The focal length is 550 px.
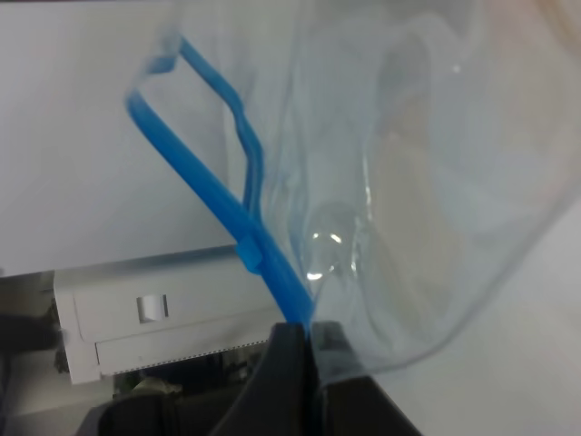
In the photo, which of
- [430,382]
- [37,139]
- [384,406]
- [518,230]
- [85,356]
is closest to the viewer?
[384,406]

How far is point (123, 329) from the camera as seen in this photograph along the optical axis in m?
1.567

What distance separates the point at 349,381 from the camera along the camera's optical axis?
9.1 centimetres

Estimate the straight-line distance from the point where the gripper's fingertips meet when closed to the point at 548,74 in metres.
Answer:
0.164

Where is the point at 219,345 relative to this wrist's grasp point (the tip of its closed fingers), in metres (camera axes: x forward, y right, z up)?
(1.582, -0.227, -0.359)

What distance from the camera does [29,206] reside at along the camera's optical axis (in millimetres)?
877

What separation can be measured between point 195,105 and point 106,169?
0.177 meters

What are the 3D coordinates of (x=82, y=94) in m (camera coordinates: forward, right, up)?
(0.843, -0.318, 0.187)

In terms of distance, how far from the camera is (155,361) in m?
1.643

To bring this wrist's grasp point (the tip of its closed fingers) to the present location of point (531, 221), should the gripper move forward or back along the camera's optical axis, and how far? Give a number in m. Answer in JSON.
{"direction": "forward", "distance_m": 0.121}

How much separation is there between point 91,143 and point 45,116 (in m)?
0.074

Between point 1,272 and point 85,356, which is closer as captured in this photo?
point 1,272

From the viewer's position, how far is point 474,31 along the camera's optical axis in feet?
0.846

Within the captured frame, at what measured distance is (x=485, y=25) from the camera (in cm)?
24.9

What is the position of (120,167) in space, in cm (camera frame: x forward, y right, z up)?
(90.3, -28.0, 8.3)

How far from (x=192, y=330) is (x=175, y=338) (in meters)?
0.054

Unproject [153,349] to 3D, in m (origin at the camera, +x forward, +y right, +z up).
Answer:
(1.624, -0.404, -0.380)

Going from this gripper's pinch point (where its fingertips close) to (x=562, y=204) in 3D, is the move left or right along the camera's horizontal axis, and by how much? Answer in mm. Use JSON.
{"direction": "right", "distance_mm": 104}

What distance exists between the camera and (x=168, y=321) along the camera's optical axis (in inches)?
63.17

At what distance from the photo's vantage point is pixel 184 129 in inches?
35.37

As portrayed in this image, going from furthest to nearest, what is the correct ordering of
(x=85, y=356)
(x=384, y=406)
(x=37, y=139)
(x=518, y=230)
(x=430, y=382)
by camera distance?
(x=85, y=356)
(x=37, y=139)
(x=430, y=382)
(x=518, y=230)
(x=384, y=406)

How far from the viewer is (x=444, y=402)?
0.332 metres

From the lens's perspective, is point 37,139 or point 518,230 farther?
point 37,139

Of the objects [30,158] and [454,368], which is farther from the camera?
[30,158]

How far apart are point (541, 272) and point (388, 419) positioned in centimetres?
18.1

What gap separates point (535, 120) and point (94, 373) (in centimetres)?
159.0

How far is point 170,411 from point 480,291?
39.9 centimetres
